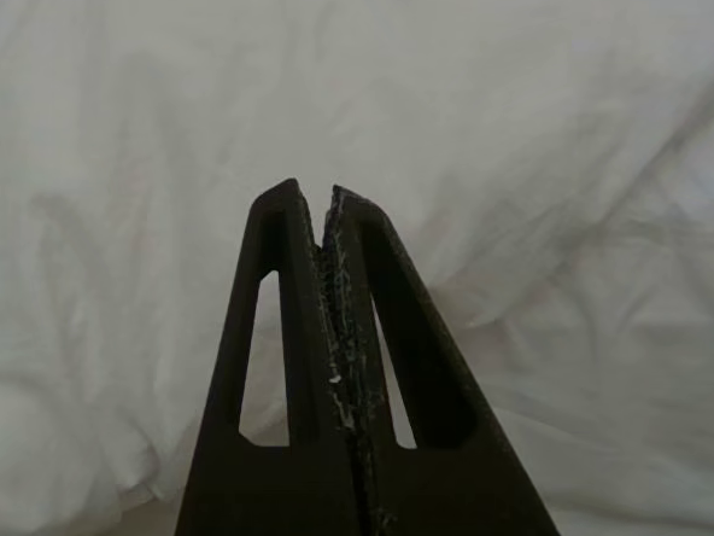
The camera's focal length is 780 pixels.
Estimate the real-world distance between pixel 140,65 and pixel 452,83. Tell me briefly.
Somewhere around 12 cm.

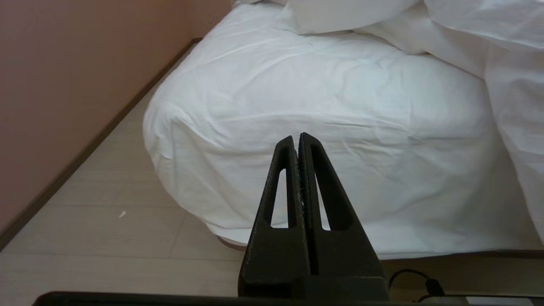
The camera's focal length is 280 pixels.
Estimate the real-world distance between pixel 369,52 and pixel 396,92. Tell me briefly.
Somewhere around 13 cm.

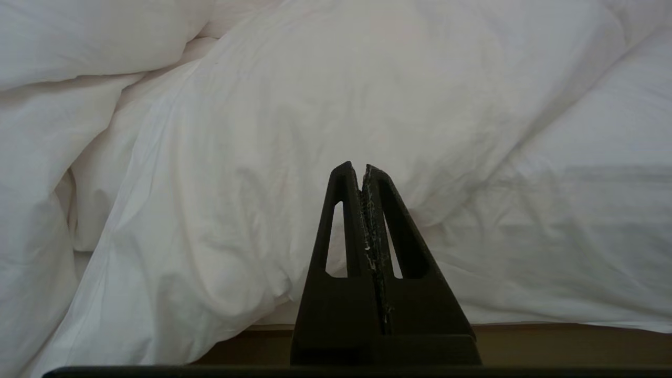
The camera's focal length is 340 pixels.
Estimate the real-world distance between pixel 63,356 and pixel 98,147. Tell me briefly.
Somewhere around 19 cm.

